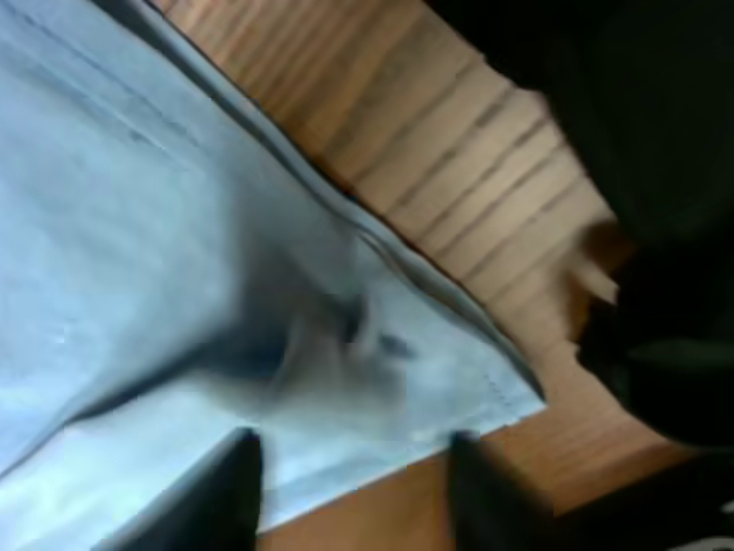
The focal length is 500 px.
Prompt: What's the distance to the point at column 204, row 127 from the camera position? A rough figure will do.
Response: Maybe 0.11 m.

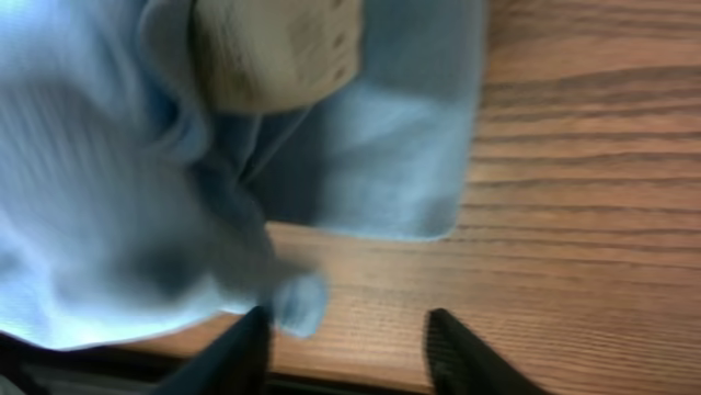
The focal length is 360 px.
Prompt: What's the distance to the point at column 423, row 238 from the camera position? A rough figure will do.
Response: Maybe 0.14 m.

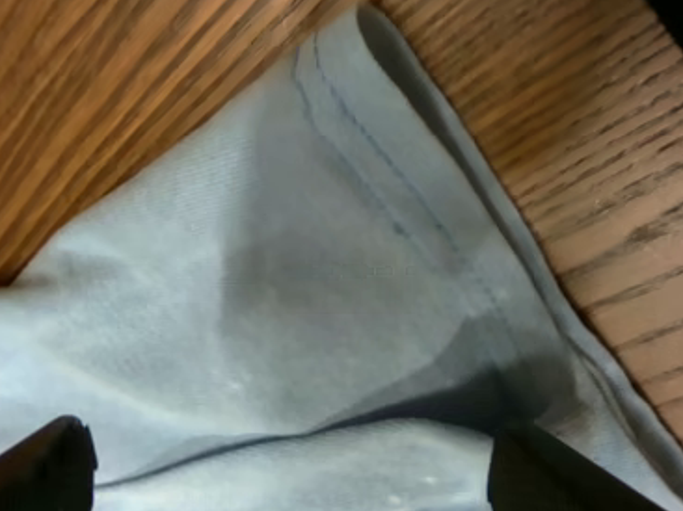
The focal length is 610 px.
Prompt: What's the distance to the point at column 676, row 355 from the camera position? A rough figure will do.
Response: Maybe 0.14 m.

